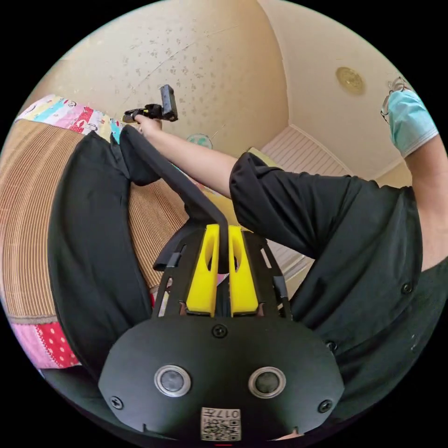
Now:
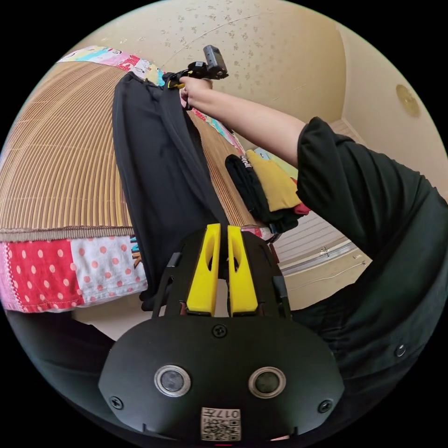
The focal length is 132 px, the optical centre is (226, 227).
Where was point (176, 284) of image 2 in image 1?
on the gripper
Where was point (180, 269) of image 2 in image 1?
on the gripper
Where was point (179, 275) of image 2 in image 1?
on the gripper
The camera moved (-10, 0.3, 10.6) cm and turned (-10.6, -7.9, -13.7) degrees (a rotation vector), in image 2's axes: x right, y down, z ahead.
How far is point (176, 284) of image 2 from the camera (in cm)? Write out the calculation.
Same point in image 1: it moves with the camera, so can't triangulate
Estimated depth ~ 6.9 cm
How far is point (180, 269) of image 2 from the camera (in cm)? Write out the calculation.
Same point in image 1: it moves with the camera, so can't triangulate
Estimated depth ~ 7.8 cm
